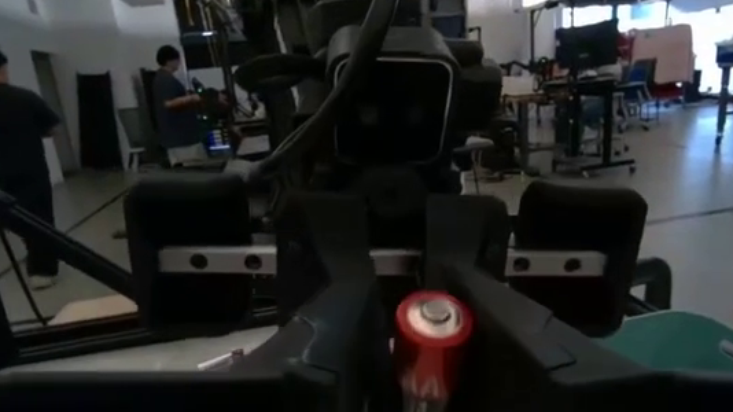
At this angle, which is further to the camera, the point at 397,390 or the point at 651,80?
the point at 651,80

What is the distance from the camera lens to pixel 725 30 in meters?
5.092

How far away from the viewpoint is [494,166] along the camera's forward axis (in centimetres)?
496.2

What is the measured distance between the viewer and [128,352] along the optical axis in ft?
1.755

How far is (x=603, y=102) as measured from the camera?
4.449 m

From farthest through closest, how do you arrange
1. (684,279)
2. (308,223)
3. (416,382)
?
(684,279)
(308,223)
(416,382)

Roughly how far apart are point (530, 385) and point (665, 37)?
6474 mm

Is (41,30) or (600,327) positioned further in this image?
(41,30)

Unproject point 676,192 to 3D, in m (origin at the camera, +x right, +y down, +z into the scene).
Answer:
(2.500, -0.105, 3.568)

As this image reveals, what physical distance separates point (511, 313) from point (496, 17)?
236.56 inches

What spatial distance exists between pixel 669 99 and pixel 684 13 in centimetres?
100.2

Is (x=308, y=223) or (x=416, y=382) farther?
(x=308, y=223)

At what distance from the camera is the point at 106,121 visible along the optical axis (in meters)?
5.375

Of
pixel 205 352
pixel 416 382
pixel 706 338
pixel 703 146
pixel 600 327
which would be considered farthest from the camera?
pixel 703 146

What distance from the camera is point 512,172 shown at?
4.927 metres

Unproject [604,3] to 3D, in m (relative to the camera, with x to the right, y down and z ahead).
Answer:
(2.884, -2.454, 5.336)

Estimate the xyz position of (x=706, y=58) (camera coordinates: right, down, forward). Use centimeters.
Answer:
(401.3, -174.4, 520.1)

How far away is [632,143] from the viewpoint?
522.2 cm

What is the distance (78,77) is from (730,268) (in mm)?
6483

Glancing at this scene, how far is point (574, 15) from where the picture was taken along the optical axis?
17.544 ft

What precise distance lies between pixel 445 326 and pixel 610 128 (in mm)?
5003

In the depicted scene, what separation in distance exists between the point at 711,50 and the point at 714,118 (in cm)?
82.1

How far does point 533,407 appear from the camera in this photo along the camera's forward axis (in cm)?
6.6
